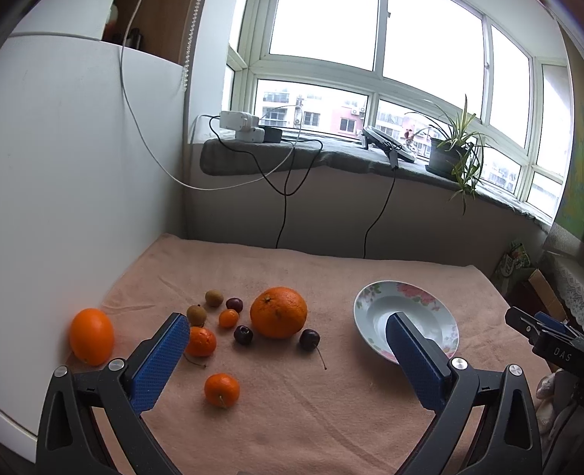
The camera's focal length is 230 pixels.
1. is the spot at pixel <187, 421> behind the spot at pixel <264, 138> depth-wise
No.
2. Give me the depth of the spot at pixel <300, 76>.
40.8 in.
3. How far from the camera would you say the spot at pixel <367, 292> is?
13.6 in.
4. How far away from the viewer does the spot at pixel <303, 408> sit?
7.8 in.
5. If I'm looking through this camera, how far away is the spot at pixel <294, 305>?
10.9 in.
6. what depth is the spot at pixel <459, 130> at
22.0 in.
